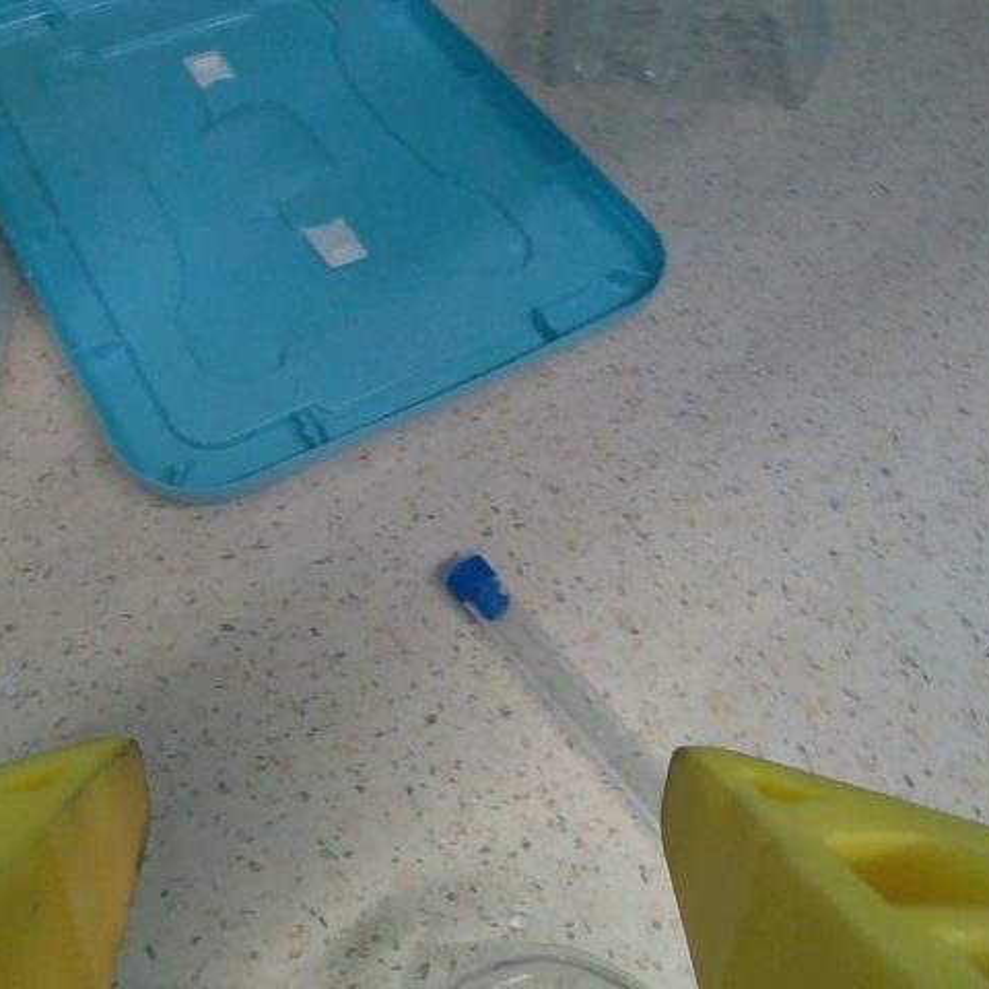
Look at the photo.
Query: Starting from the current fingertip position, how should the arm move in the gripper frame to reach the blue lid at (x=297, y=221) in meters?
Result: left by 0.048; up by 0.019; forward by 0.303
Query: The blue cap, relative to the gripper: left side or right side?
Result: right
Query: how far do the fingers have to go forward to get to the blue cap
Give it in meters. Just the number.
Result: 0.159
